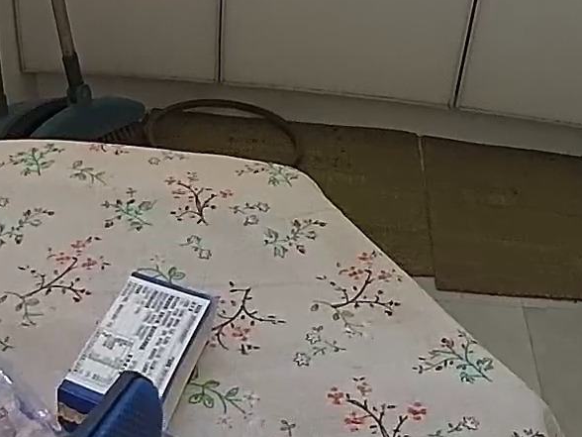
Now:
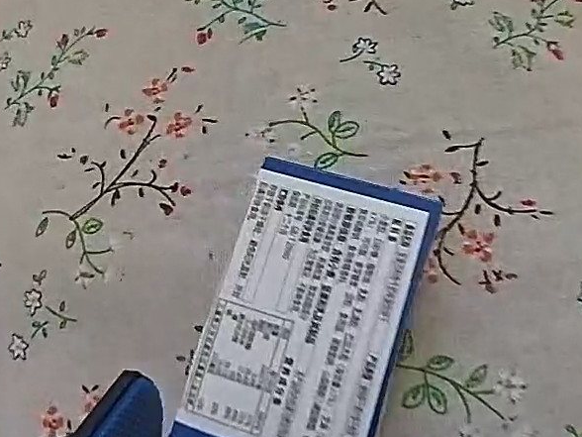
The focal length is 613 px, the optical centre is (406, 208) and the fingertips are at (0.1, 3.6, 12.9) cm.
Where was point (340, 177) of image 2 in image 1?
[170, 284]
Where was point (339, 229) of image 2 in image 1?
[165, 303]
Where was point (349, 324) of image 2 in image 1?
[163, 343]
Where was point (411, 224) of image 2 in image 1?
[200, 304]
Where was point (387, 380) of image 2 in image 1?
[179, 376]
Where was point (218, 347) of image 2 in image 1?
[94, 347]
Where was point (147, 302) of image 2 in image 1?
[58, 340]
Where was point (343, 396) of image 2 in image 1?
[154, 373]
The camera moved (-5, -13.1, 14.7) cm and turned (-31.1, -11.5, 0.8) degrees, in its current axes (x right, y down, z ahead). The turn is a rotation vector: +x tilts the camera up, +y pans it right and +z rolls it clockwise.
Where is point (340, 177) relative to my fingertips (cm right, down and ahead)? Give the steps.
In image 1: (170, 284)
Lens distortion: large, but it mostly cancels out here
Corrected for the turn = (170, 284) rotated by (31.1, 11.5, -0.8) degrees = (291, -58)
Disparity in y = -58 − 177 = -235 px
Pixels from centre = -58 − 208 = -266 px
Depth = (focal length × move down − pixels from centre × move ahead) / disparity = (613 × (-13.1) − (-266) × 14.7) / (-235) = (-8030.3 − (-3910.2)) / (-235) = -4120.1 / (-235) = 17.5 cm
Right of the camera = (x − centre x) × depth / focal length = (340 − 406) × 17.5 / 613 = -1.9 cm
Down from the camera = (y − centre y) × depth / focal length = (177 − 208) × 17.5 / 613 = -0.9 cm
Offset = (right, down, depth) − fingertips = (-1.9, -0.9, 17.5) − (0.1, 3.6, 12.9) = (-2.0, -4.5, 4.6) cm
Between the fingers? no
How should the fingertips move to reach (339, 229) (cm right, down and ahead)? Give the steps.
In image 1: (165, 303)
Lens distortion: large, but it mostly cancels out here
Corrected for the turn = (165, 303) rotated by (31.1, 11.5, -0.8) degrees = (289, -37)
Disparity in y = -37 − 229 = -266 px
Pixels from centre = -37 − 208 = -245 px
Depth = (focal length × move down − pixels from centre × move ahead) / disparity = (613 × (-13.1) − (-245) × 14.7) / (-266) = (-8030.3 − (-3601.5)) / (-266) = -4428.8 / (-266) = 16.6 cm
Right of the camera = (x − centre x) × depth / focal length = (339 − 406) × 16.6 / 613 = -1.8 cm
Down from the camera = (y − centre y) × depth / focal length = (229 − 208) × 16.6 / 613 = 0.6 cm
Offset = (right, down, depth) − fingertips = (-1.8, 0.6, 16.6) − (0.1, 3.6, 12.9) = (-1.9, -3.0, 3.7) cm
Between the fingers? no
